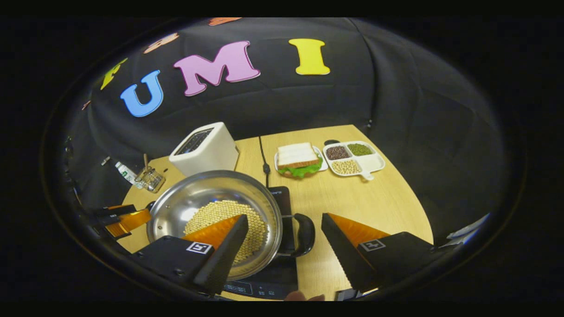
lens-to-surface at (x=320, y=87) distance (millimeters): 531
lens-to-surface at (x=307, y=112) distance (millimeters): 624
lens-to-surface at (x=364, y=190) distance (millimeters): 272
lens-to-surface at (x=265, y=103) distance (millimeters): 574
